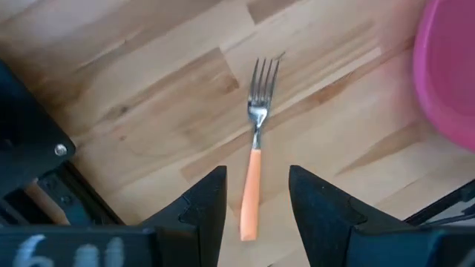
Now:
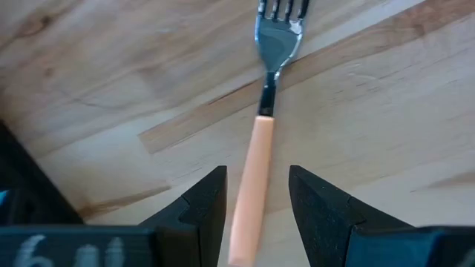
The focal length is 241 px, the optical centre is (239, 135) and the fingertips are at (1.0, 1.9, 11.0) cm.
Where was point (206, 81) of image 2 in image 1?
[221, 134]
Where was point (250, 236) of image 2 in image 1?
[255, 219]
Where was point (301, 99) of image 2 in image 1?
[273, 138]
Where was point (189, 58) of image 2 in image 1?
[211, 123]
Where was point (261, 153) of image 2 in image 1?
[256, 170]
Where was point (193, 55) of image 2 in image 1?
[213, 121]
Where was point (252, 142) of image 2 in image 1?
[250, 164]
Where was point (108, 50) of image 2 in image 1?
[163, 123]
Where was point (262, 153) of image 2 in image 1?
[256, 170]
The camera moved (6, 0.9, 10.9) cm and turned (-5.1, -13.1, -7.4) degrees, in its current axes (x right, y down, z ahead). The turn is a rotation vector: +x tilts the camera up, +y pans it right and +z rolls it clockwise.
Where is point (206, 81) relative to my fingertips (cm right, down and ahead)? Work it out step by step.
Same point in image 1: (221, 134)
Lens distortion: small
Without the rotation = (221, 134) rotated by (5.1, 13.1, 7.4) degrees = (278, 114)
Disparity in x = 278 − 206 = 72 px
Pixels from centre = 278 − 239 = 39 px
Depth = (focal length × move right − pixels from centre × move ahead) / disparity = (241 × 6 − 39 × 10.9) / 72 = (1446 − 425.1) / 72 = 1020.9 / 72 = 14.2 cm
Right of the camera = (x − centre x) × depth / focal length = (206 − 239) × 14.2 / 241 = -1.9 cm
Down from the camera = (y − centre y) × depth / focal length = (81 − 135) × 14.2 / 241 = -3.2 cm
Offset = (right, down, depth) − fingertips = (-1.9, -3.2, 14.2) − (1.0, 1.9, 11.0) = (-2.9, -5.1, 3.2) cm
Between the fingers? no
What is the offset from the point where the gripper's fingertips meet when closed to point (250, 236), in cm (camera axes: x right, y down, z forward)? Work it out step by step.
Same point in image 1: (255, 219)
Lens distortion: small
Without the rotation = (255, 219) rotated by (5.1, 13.1, 7.4) degrees = (301, 203)
Disparity in x = 301 − 250 = 51 px
Pixels from centre = 301 − 239 = 62 px
Depth = (focal length × move right − pixels from centre × move ahead) / disparity = (241 × 6 − 62 × 10.9) / 51 = (1446 − 675.8) / 51 = 770.2 / 51 = 15.1 cm
Right of the camera = (x − centre x) × depth / focal length = (250 − 239) × 15.1 / 241 = 0.7 cm
Down from the camera = (y − centre y) × depth / focal length = (236 − 135) × 15.1 / 241 = 6.3 cm
Offset = (right, down, depth) − fingertips = (0.7, 6.3, 15.1) − (1.0, 1.9, 11.0) = (-0.3, 4.4, 4.1) cm
Between the fingers? no
